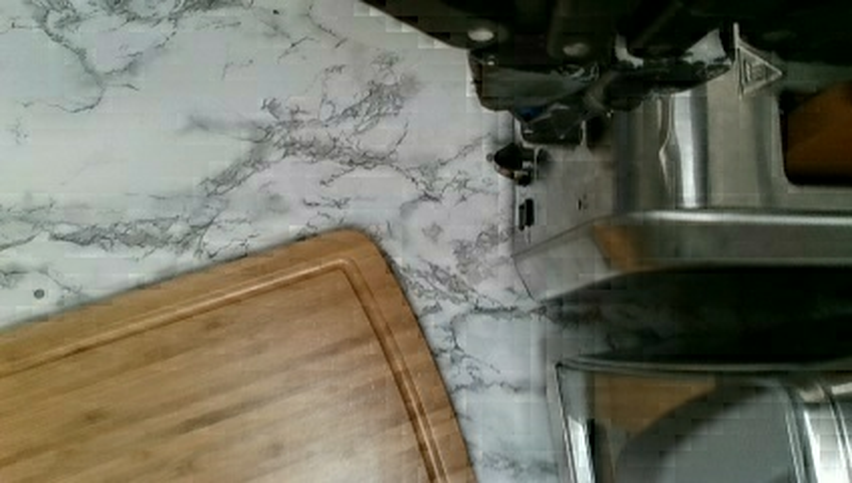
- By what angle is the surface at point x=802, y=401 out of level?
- around 26 degrees
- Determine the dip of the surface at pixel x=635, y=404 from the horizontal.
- around 81 degrees
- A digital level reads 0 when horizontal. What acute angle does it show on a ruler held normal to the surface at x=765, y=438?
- around 80 degrees
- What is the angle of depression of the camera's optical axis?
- around 80 degrees
